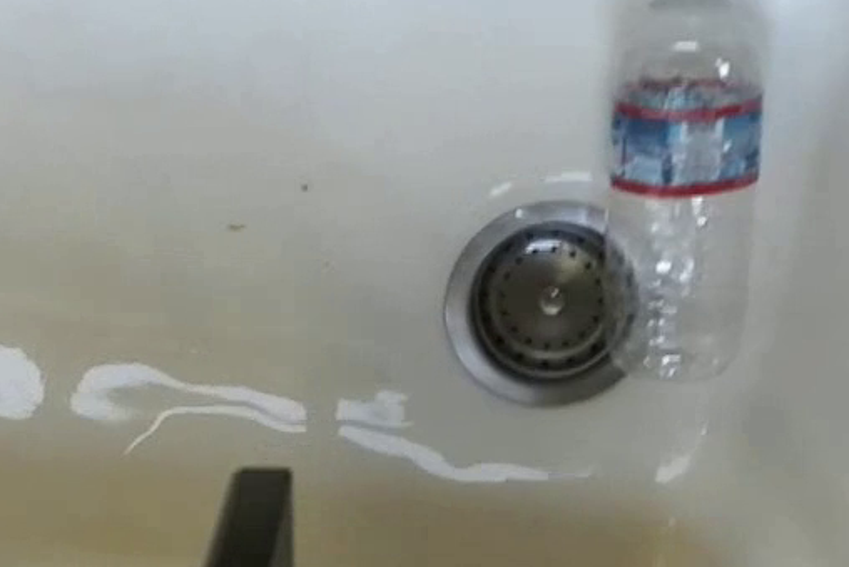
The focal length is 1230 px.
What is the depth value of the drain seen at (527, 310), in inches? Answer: Estimated at 24.7 inches.
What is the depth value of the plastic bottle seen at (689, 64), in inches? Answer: Estimated at 21.2 inches.
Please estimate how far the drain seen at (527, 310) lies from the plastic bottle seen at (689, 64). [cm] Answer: 14.9 centimetres or so.
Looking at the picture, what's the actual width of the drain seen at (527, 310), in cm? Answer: roughly 8.5 centimetres
